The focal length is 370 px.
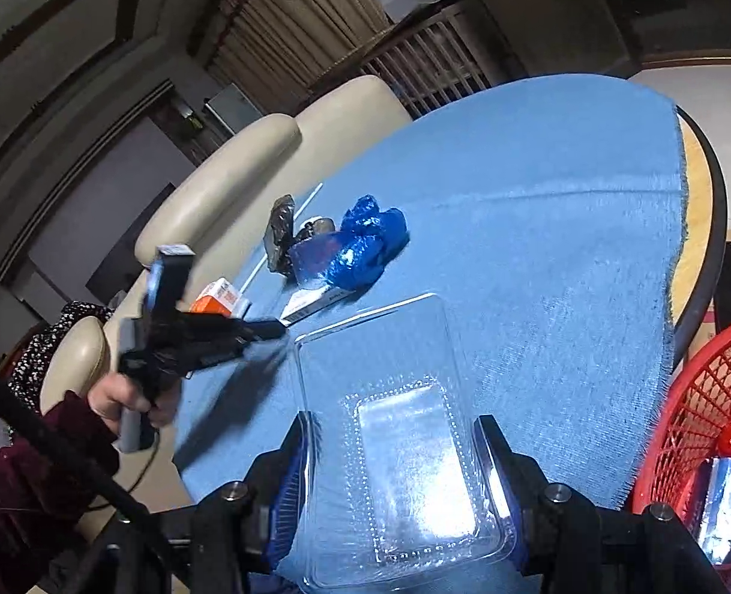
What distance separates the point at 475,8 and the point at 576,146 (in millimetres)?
2016

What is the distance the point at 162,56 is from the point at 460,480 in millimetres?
5308

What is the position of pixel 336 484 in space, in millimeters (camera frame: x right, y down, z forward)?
(-12, 71, 128)

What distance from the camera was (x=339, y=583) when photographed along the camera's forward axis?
10.2 cm

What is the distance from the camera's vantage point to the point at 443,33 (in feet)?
5.668

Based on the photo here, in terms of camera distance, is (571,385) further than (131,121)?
No

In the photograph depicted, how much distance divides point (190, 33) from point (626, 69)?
469.7 cm

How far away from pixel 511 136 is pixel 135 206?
4.588 m

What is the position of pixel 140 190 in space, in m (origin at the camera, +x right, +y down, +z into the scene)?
(-2.771, -1.339, 3.797)

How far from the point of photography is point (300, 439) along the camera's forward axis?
0.339ft

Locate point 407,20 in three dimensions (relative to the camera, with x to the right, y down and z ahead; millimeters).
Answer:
(212, -1663, 1743)

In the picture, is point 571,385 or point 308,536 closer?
point 308,536

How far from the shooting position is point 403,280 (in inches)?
14.60

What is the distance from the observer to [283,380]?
15.44 inches

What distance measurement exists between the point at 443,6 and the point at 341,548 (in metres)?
2.400

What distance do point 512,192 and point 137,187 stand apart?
15.406 ft

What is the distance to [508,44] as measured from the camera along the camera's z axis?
1459mm

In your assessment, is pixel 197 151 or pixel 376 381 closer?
pixel 376 381

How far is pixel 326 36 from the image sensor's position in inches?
112.27

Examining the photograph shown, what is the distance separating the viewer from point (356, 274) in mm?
382

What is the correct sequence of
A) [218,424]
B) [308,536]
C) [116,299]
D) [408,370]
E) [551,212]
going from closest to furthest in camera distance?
[308,536], [408,370], [551,212], [218,424], [116,299]

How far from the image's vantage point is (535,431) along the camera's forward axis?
17.9 centimetres

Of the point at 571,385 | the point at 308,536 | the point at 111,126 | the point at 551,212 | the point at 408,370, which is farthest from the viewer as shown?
the point at 111,126
